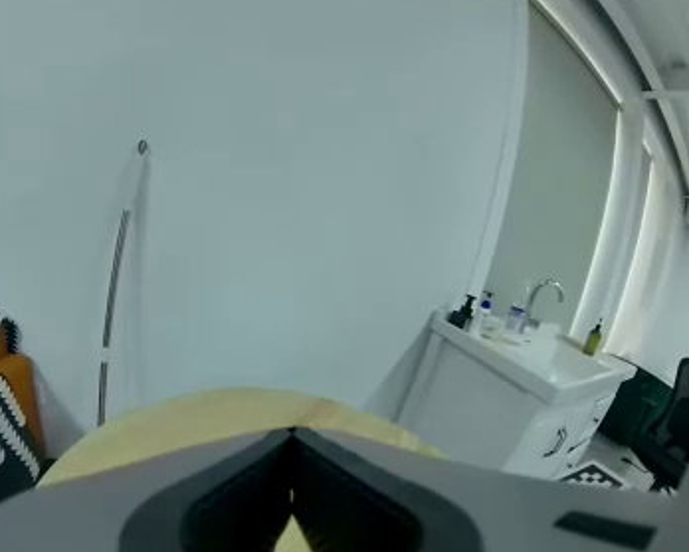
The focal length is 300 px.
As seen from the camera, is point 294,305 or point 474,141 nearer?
point 294,305

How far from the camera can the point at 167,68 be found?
564 mm

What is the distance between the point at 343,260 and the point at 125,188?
62.4 centimetres

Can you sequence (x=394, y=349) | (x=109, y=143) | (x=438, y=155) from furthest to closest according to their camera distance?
(x=394, y=349) → (x=438, y=155) → (x=109, y=143)

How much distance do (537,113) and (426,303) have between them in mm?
1121

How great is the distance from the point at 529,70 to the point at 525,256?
2.989ft

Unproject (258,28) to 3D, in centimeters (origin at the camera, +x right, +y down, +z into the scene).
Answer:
(-19.9, -64.9, 63.0)

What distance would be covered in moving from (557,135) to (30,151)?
2152 millimetres

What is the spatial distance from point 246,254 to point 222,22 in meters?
0.62

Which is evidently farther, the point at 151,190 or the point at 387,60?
the point at 387,60

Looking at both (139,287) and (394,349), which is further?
(394,349)

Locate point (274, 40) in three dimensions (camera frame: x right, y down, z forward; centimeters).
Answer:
(-16.2, -62.2, 65.5)

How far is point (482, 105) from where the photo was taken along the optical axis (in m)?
0.99

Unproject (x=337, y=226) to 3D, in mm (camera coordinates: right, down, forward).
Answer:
(-18, -143, 860)

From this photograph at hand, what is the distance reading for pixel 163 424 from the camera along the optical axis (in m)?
0.36

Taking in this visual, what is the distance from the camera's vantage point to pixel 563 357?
4.027ft

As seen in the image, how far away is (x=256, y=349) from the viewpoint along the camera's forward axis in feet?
2.76

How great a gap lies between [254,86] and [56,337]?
86.5cm

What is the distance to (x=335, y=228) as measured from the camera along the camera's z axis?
857mm

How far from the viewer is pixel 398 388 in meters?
1.14

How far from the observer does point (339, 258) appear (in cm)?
88.6

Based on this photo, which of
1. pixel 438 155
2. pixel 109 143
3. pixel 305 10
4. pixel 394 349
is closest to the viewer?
pixel 109 143

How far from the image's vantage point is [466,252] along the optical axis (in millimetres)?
1110
